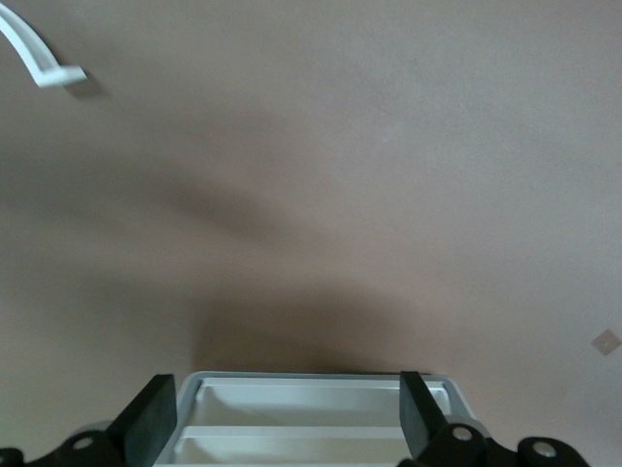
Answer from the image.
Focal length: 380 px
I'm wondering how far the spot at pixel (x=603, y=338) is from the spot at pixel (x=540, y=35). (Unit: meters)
0.318 m

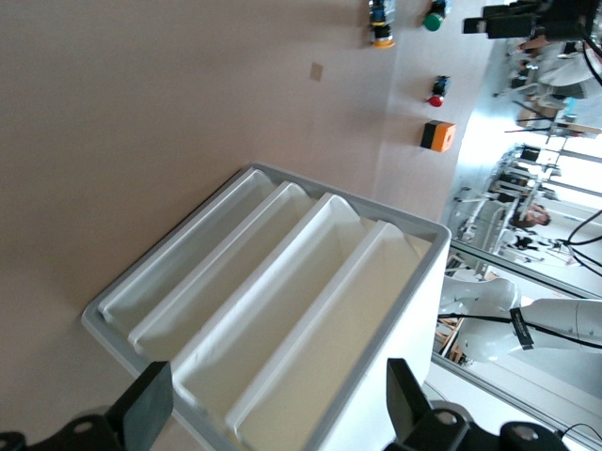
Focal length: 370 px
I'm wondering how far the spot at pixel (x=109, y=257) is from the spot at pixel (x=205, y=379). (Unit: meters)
0.171 m

